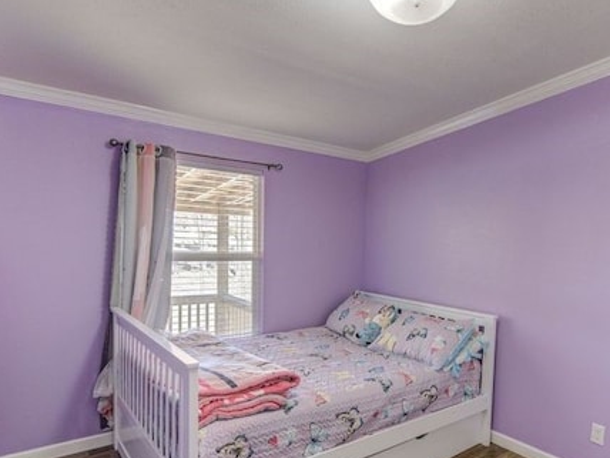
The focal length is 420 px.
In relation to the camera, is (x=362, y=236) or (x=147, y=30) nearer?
(x=147, y=30)

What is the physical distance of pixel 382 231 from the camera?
3.67 meters

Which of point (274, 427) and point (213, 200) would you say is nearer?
point (274, 427)

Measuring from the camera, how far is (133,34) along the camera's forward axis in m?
1.98

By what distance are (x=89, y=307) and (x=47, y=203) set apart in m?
0.67

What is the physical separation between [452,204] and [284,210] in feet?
4.44

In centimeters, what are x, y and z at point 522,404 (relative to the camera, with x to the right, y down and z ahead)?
(134, 107, 243)

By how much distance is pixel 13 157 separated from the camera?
2603 millimetres

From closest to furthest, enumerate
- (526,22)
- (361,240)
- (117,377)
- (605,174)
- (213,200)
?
(526,22)
(605,174)
(117,377)
(213,200)
(361,240)

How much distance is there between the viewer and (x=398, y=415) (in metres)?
2.20

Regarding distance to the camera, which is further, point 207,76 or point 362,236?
point 362,236

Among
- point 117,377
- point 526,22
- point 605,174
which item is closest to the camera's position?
point 526,22

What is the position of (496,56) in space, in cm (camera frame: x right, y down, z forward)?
(96, -86, 198)

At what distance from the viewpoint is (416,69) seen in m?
2.16

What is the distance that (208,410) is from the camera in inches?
70.7

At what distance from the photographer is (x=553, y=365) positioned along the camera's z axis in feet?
7.42

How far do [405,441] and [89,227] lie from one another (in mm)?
2253

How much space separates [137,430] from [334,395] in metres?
1.04

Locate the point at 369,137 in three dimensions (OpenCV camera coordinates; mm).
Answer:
(551, -757, 3418)

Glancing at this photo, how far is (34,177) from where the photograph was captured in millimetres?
2653

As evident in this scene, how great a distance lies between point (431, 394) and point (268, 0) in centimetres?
213

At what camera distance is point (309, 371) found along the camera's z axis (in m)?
2.47

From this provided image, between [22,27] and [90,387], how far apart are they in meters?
2.02
